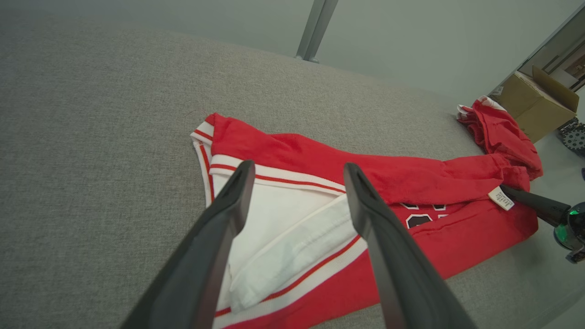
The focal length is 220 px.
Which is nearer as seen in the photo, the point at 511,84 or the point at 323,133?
the point at 323,133

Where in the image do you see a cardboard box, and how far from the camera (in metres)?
(535,100), 0.853 metres

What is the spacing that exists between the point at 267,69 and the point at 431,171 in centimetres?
25.9

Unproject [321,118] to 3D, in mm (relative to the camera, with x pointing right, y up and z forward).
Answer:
(38, 52, 288)

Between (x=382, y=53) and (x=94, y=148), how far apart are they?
2.626ft

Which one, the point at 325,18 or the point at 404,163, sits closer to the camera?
the point at 404,163

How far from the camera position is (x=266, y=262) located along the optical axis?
5.88 inches

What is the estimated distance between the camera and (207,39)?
1.124ft

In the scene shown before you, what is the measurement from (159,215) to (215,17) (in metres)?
0.56

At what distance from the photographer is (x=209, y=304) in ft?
0.21

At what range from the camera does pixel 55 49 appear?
0.721ft

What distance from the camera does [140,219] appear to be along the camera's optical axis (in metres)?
0.15

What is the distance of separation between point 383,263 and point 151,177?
0.17 meters

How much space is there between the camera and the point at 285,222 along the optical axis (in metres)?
0.18

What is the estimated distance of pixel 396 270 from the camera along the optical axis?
0.06 metres

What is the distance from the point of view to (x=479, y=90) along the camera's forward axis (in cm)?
93.9

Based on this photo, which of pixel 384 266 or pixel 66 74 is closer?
pixel 384 266

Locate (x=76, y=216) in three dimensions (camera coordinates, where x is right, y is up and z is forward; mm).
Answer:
(-141, -38, 140)
